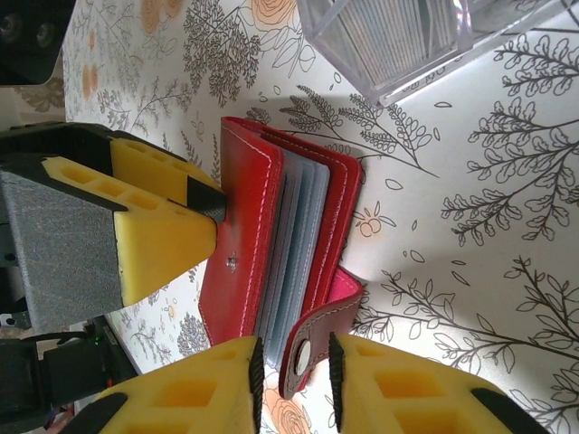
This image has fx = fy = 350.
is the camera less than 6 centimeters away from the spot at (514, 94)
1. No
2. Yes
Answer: 1
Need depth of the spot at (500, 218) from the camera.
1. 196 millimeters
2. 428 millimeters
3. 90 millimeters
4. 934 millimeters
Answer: 3
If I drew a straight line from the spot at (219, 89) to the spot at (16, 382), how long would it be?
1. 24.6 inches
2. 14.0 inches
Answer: 2
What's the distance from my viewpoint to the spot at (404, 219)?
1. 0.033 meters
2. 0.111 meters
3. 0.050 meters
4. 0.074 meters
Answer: 2
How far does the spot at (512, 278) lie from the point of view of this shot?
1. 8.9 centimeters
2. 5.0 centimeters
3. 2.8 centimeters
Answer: 1
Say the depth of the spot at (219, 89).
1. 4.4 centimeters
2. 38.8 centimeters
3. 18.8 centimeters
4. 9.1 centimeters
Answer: 3
